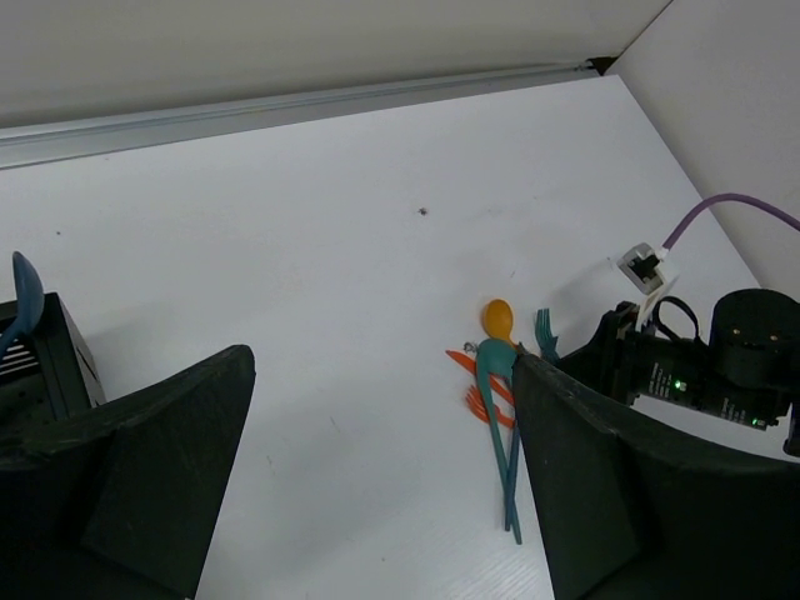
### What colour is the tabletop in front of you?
White

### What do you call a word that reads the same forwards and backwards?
A palindrome

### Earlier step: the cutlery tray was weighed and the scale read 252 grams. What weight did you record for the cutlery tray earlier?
252 grams

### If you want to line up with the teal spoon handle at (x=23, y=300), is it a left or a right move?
left

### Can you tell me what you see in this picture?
A white table holds a small pile of teal, orange and yellow plastic cutlery, with a black robotic device with a purple cable on the right, a black container at the left edge, and two dark gripper fingers in the foreground.

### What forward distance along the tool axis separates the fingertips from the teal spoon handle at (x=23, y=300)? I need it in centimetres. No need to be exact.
approx. 8 centimeters

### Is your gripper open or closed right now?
Open

